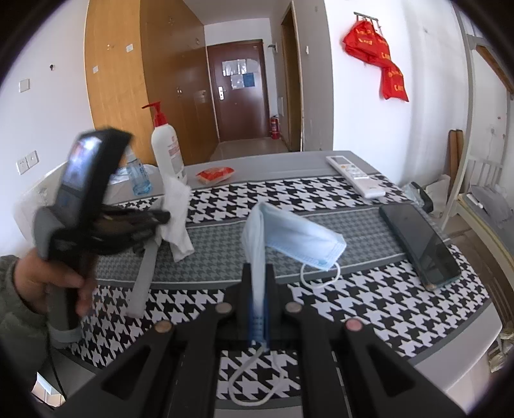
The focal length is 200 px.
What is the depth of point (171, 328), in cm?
6.1
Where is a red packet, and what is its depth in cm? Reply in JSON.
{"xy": [215, 174], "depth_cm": 39.0}
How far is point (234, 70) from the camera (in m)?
2.852
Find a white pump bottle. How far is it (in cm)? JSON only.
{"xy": [166, 151], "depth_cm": 34.0}
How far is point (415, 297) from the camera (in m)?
0.151
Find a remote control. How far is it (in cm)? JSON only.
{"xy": [355, 175], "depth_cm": 34.4}
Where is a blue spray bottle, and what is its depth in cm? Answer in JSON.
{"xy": [138, 178], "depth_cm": 39.6}
